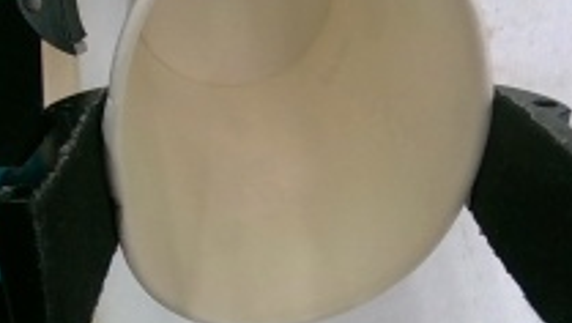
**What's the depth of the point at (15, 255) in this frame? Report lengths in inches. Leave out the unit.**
2.7

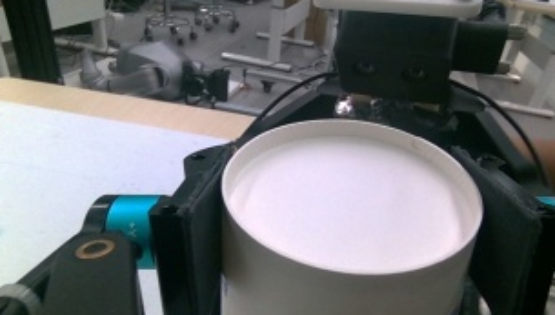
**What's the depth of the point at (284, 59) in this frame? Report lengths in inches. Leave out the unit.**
115.1

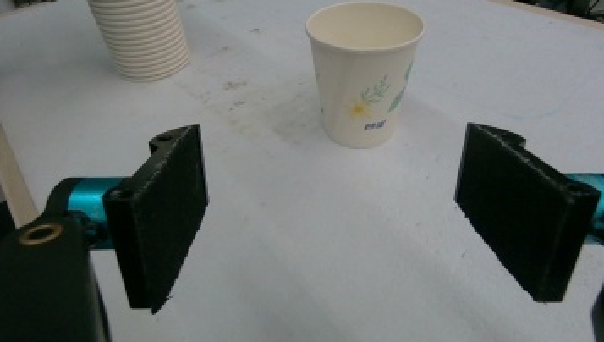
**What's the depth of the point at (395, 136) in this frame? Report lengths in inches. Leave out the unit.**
10.6

